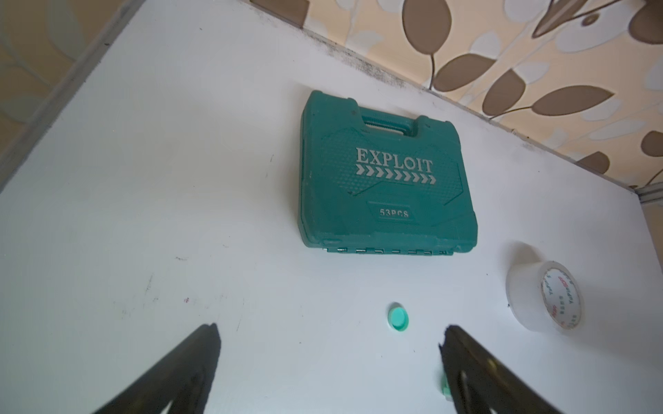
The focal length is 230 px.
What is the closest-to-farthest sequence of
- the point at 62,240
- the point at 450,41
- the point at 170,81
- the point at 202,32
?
the point at 62,240 < the point at 170,81 < the point at 202,32 < the point at 450,41

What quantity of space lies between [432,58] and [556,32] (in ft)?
0.597

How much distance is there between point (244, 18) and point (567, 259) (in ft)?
2.299

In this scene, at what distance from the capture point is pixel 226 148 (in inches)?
11.86

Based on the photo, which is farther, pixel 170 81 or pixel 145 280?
pixel 170 81

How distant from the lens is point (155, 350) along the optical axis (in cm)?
22.1

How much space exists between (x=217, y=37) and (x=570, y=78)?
0.611m

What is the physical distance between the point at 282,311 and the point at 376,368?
0.131m

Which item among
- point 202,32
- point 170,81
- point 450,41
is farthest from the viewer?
point 450,41

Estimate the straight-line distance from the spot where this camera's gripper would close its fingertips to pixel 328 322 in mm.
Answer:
197

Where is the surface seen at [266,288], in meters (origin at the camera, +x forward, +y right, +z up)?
(0.266, -0.074, -0.088)

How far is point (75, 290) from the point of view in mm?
217

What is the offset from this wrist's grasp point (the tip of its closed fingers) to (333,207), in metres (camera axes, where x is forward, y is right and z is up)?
(0.168, 0.003, 0.050)

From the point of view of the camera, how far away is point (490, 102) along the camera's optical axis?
485mm

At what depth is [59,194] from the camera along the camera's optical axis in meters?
0.234

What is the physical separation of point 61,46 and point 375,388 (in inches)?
21.34

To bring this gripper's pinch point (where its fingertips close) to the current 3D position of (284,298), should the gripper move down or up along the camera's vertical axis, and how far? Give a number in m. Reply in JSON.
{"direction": "down", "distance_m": 0.049}

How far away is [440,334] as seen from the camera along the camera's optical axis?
31.4 centimetres

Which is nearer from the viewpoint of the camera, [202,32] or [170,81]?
[170,81]

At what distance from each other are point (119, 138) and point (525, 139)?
2.442ft

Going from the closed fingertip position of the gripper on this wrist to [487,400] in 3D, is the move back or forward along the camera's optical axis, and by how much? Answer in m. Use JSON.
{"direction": "back", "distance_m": 0.026}

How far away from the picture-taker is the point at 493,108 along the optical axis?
0.493 meters

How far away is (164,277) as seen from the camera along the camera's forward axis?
0.240 m

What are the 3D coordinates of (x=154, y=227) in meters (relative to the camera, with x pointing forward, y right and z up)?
(0.251, -0.191, -0.021)

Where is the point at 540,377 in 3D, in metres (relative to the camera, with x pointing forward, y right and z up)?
(0.343, 0.313, -0.238)

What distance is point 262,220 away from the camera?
11.34 inches

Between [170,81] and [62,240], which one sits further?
[170,81]
